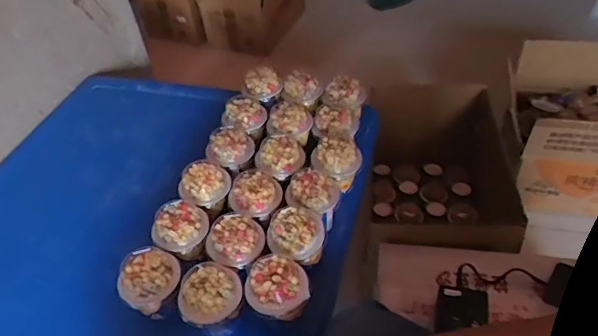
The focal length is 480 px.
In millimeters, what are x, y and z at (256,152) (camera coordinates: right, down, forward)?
(-61, -23, 683)

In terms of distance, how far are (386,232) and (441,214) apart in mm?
381

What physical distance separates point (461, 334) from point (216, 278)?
0.829 ft

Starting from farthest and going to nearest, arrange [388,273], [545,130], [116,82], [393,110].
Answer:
1. [393,110]
2. [545,130]
3. [116,82]
4. [388,273]

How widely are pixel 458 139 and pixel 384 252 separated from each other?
47.4cm

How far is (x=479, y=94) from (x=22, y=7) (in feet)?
3.126

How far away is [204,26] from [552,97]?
130.5 cm

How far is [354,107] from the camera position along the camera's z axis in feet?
2.426

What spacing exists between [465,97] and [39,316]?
3.166ft

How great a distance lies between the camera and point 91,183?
73.4cm

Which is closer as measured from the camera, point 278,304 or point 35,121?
point 278,304

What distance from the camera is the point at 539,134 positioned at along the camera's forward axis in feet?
3.488

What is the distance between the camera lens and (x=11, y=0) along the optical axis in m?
0.791

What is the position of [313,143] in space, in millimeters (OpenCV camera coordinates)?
(22, -39, 754)

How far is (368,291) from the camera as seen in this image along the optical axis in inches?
38.21

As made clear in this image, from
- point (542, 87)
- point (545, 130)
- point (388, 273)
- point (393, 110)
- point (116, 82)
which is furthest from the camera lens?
point (542, 87)

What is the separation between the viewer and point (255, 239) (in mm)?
562

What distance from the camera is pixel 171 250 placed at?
0.571 metres

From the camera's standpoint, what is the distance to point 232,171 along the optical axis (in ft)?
2.215

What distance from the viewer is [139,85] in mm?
930

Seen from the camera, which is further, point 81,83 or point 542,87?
point 542,87

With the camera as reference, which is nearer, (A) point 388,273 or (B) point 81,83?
(A) point 388,273

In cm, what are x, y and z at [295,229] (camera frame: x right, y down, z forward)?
(-0.4, 7.1, 55.7)
